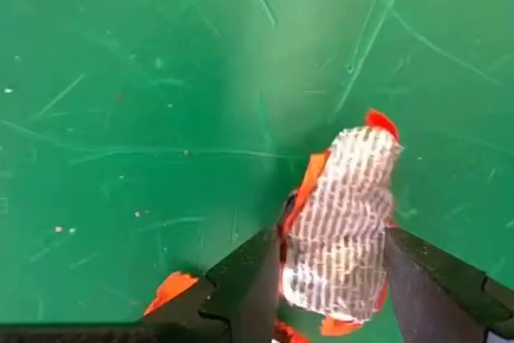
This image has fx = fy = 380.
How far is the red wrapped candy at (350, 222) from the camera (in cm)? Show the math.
Real size ≈ 2.8 cm
Opposite edges: (288, 214), (389, 227)
Size in the image = √((389 - 288)² + (227 - 214)²) = 102 px
Distance = focal length · real size / size in the image = 380 · 2.8 / 102 = 10.4 cm
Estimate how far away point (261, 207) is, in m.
0.119
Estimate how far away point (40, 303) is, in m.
0.111
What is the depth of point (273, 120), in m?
0.112
